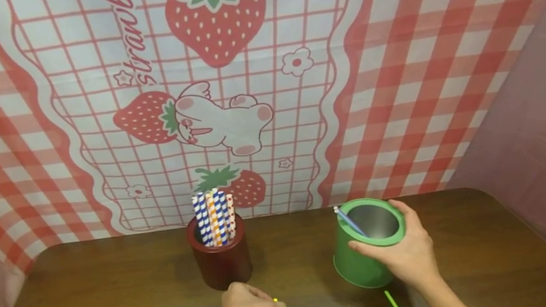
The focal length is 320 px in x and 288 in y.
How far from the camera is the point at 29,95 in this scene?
1.325 feet

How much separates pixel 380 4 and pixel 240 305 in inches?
19.59

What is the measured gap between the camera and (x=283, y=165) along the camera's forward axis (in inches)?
24.27

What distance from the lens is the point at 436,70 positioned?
1.853 ft

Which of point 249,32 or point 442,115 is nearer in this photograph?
point 249,32

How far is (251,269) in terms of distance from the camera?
1.992 feet

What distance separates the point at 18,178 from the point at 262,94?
1.549 feet

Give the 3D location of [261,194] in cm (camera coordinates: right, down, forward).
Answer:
(-2.6, 9.3, 66.8)

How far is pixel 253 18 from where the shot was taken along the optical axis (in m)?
0.410

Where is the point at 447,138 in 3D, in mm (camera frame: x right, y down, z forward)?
(320, -31, 675)

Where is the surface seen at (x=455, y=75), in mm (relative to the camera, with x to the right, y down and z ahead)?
(287, -139, 581)

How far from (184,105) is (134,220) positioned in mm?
349

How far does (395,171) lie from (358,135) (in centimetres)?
15.1

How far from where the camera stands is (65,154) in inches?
19.47

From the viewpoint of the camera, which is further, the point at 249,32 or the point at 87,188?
the point at 87,188

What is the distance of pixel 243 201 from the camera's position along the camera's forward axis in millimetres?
672

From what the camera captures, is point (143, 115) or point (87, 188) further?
point (87, 188)

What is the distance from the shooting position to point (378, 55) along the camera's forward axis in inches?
20.13

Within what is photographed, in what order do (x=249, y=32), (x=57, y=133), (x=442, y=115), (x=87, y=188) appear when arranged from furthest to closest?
(x=442, y=115) → (x=87, y=188) → (x=57, y=133) → (x=249, y=32)

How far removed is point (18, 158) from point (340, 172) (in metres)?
0.602

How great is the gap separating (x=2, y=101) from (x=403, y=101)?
84.0cm

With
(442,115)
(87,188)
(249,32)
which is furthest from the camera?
(442,115)

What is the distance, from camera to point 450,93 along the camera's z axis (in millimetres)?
604
